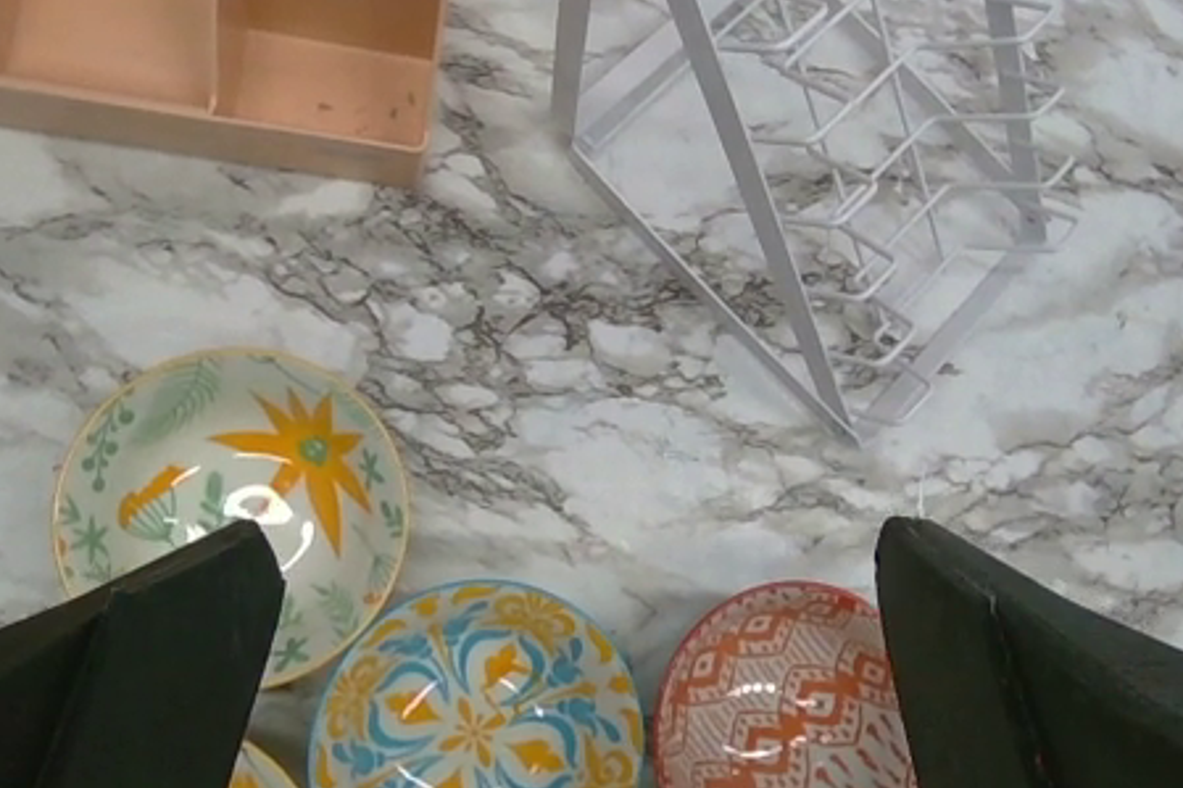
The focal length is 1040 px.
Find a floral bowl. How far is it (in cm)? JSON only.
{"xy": [478, 749], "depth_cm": 41.6}
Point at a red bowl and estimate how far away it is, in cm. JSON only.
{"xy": [789, 733], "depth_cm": 44.7}
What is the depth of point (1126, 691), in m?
0.082
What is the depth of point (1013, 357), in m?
0.516
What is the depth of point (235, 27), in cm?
41.7
